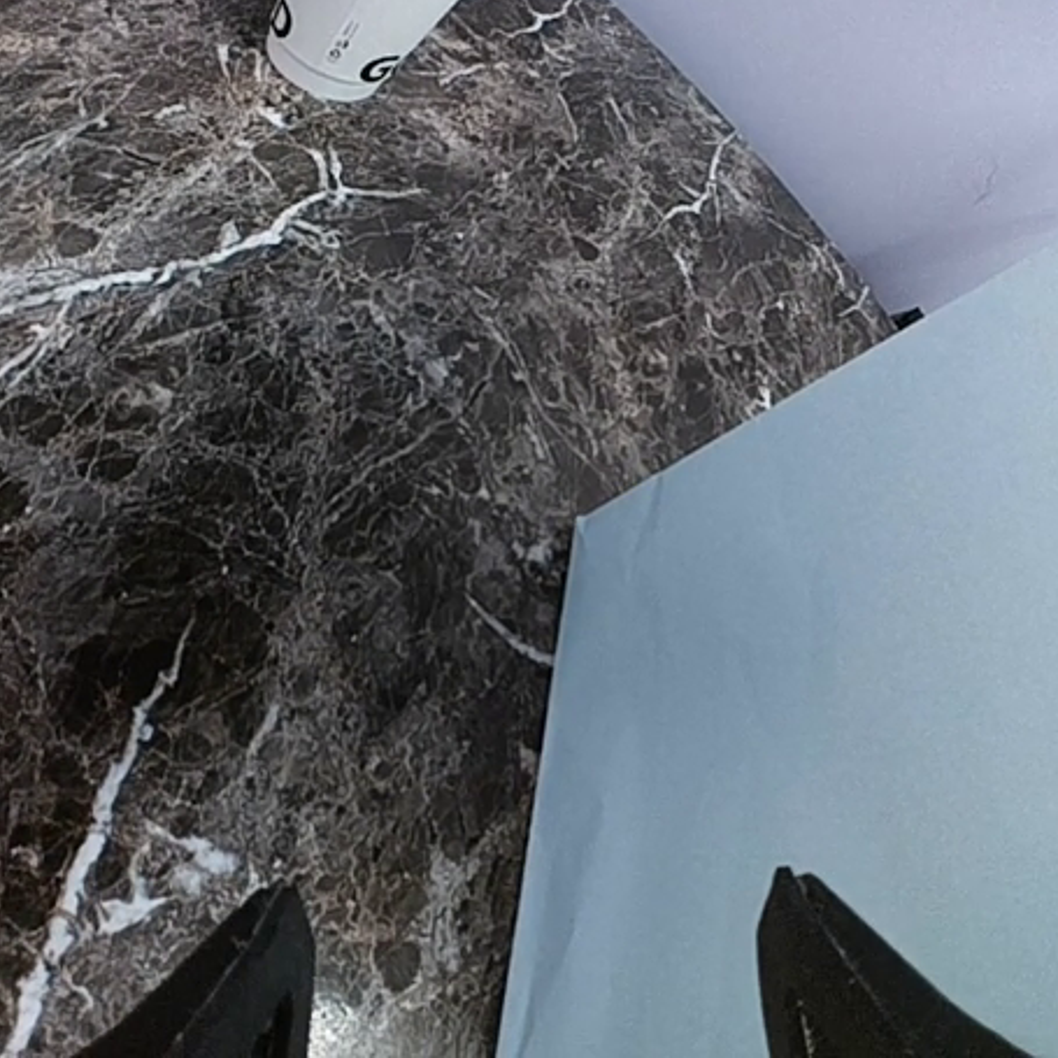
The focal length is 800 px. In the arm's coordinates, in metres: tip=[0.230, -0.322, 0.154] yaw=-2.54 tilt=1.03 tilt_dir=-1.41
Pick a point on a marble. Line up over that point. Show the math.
Marble: pixel (222, 394)
Where the gripper would land: (245, 891)
Gap right in the image ≈ -0.026 m
Gap up in the image ≈ 0.153 m
Image right, in the arm's axes = (cos(yaw), sin(yaw)) = (cos(-2.54), sin(-2.54)) = (-0.824, -0.566)
Image up, in the arm's axes = (-sin(yaw), cos(yaw)) = (0.566, -0.824)
Move = gap right * image right + gap up * image up = -0.026 * (-0.824, -0.566) + 0.153 * (0.566, -0.824) = (0.108, -0.111) m
Target = tip + move = (0.230, -0.322) + (0.108, -0.111) = (0.338, -0.433) m
Length of the move = sqrt(0.108^2 + (-0.111)^2) = 0.155 m
Already lined up (within 0.02 m)? 0.155 >= 0.02, so no
